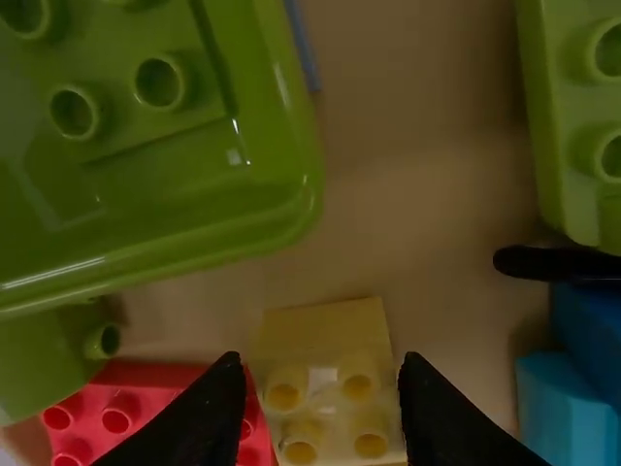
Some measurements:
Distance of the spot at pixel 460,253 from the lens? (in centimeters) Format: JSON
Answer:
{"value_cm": 9.1}
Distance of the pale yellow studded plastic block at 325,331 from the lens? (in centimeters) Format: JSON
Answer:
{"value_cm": 8.7}
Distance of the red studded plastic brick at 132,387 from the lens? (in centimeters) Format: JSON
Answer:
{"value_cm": 9.8}
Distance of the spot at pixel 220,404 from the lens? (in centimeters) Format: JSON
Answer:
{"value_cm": 7.3}
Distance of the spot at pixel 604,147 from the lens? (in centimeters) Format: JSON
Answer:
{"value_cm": 6.1}
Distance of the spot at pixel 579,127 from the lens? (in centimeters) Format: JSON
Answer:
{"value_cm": 6.3}
